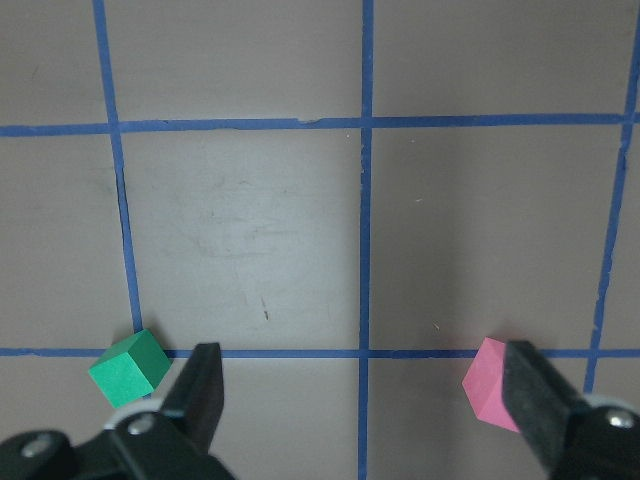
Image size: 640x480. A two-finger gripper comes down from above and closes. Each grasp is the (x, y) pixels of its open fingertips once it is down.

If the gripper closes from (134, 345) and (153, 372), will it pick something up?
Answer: No

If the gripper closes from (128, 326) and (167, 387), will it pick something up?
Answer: Yes

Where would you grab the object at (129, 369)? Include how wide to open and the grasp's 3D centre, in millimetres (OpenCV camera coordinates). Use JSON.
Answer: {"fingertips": [[103, 340], [166, 383]], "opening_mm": 77, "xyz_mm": [-198, 128, 481]}

